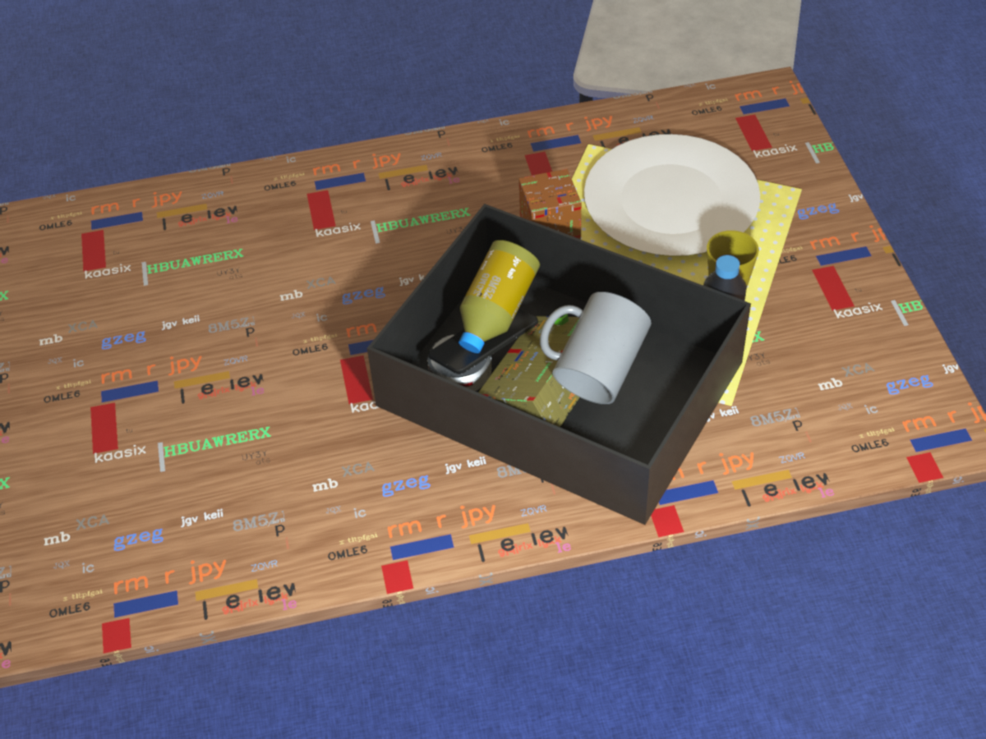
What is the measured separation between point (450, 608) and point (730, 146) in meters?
1.019

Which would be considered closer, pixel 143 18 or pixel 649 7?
pixel 649 7

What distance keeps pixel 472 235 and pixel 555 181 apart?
140mm

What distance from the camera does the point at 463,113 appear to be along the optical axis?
3.604 meters

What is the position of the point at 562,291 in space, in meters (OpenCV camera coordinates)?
(0.098, -0.111, 2.052)

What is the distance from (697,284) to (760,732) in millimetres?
993

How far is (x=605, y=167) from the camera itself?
2.205 metres

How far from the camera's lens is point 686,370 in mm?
1957

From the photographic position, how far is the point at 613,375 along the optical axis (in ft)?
5.862

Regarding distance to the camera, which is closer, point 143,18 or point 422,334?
point 422,334

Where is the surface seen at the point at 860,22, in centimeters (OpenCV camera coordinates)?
(96.0, -90.6, 377.8)

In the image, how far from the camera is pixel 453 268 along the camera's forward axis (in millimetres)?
1988

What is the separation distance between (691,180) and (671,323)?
31.6cm

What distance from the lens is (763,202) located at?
2163 mm

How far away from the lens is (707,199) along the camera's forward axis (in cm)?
216.5

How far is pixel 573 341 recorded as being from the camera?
1.807 m

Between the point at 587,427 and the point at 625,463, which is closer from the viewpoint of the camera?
the point at 625,463
